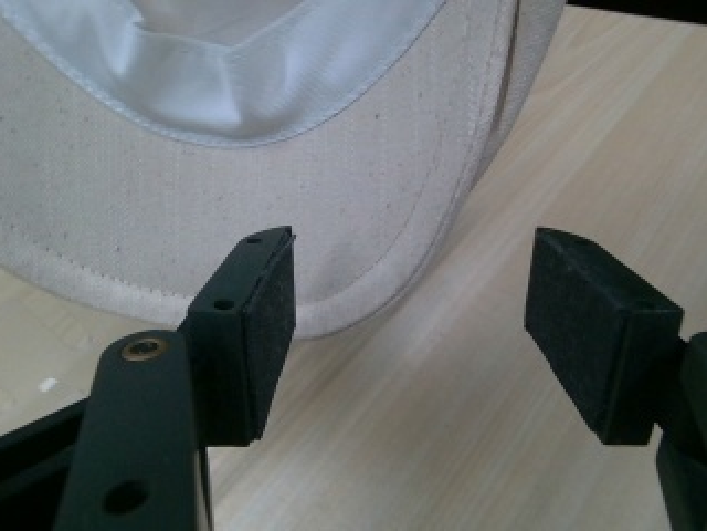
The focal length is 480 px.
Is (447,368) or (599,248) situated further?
(447,368)

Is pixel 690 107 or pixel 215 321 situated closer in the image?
pixel 215 321

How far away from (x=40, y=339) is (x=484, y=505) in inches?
9.91

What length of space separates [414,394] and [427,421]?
0.044ft

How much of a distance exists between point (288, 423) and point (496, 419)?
0.297 feet

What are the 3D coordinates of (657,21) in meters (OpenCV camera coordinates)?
(0.231, -0.186, 0.349)

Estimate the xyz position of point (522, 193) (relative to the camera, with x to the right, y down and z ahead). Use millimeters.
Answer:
(97, -41, 269)

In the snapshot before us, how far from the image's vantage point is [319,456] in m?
0.203

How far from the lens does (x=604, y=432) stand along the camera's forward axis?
8.1 cm

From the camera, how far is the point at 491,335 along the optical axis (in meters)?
0.218

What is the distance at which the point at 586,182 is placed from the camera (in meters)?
0.263

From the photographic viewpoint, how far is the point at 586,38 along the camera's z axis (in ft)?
1.155

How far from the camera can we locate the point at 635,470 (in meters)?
0.171

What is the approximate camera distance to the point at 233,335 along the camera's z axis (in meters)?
0.078

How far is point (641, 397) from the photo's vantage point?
78mm

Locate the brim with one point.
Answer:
(248, 222)

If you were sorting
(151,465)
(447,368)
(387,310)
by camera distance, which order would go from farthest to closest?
(387,310) → (447,368) → (151,465)
